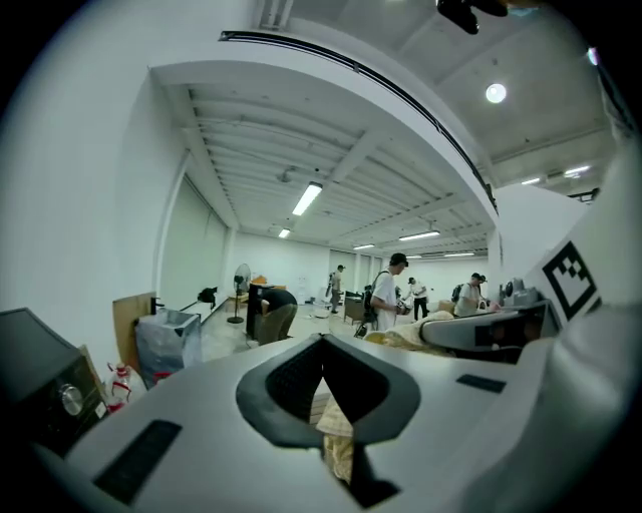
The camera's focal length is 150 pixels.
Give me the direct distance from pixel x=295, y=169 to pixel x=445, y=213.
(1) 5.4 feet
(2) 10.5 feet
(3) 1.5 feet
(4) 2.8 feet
(2) 10.5 feet
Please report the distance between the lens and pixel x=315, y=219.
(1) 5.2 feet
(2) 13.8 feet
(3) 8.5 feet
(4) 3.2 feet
(2) 13.8 feet
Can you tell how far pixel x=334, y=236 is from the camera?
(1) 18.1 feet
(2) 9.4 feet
(1) 18.1 feet
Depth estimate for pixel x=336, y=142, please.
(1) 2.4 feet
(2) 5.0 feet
(2) 5.0 feet
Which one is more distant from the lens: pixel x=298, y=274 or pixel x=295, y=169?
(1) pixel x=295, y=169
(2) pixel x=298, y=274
(2) pixel x=298, y=274
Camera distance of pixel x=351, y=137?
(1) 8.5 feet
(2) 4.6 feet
(2) 4.6 feet
